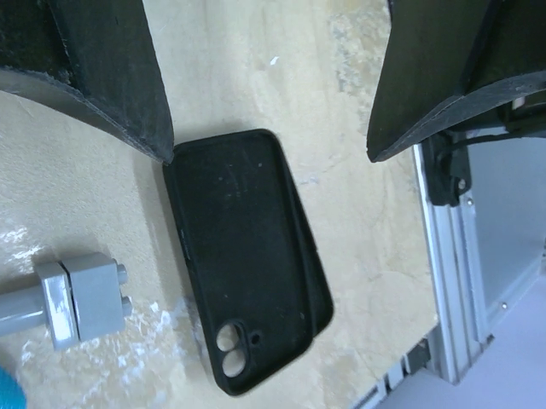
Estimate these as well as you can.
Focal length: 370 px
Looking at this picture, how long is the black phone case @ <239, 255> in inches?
roughly 6.2 inches
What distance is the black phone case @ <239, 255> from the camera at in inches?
roughly 9.1 inches
